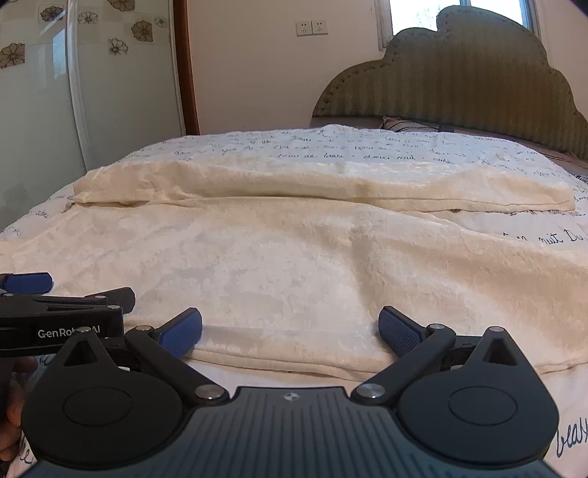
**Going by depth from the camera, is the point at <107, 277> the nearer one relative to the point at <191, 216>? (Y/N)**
Y

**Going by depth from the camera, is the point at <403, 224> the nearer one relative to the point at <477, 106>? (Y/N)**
Y

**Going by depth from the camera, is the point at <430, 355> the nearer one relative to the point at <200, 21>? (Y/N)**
Y

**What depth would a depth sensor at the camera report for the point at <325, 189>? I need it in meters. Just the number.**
0.265

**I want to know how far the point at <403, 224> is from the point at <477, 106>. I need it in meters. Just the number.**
1.542

